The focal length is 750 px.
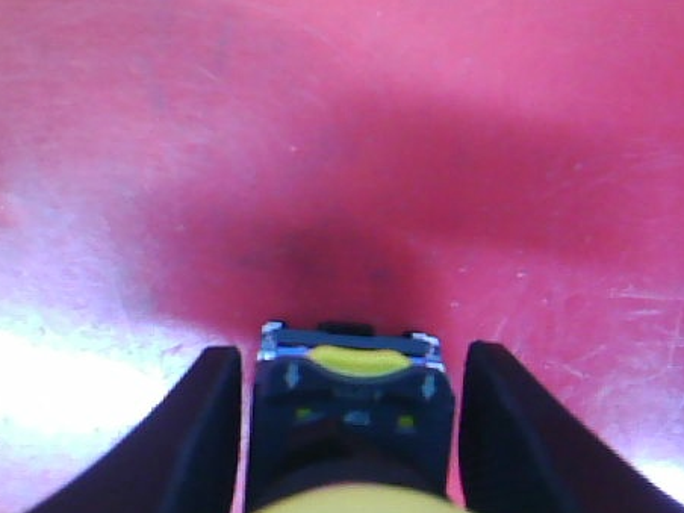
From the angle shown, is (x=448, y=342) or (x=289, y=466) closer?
(x=289, y=466)

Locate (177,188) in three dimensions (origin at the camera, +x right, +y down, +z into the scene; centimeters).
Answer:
(-3.1, -1.3, 14.2)

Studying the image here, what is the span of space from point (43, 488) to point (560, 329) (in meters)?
0.106

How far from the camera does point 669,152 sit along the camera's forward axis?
0.454ft

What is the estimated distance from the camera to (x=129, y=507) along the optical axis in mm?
75

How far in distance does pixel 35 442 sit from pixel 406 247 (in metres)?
0.082

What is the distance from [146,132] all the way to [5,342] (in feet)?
0.162

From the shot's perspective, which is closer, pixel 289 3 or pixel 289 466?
pixel 289 466

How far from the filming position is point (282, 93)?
0.454ft

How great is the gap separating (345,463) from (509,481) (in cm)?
2.0

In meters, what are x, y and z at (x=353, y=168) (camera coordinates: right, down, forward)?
(0.002, -0.017, 0.140)

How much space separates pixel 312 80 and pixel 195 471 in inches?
3.01

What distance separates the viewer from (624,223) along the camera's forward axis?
0.141 m

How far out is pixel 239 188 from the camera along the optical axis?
0.141 metres

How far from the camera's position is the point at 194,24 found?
0.449 ft

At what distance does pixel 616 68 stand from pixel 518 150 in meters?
0.023

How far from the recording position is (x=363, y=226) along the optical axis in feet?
0.465

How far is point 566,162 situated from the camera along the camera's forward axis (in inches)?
5.47

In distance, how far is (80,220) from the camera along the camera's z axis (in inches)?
5.64

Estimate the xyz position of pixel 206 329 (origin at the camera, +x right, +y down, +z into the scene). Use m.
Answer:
(-0.026, 0.014, 0.146)
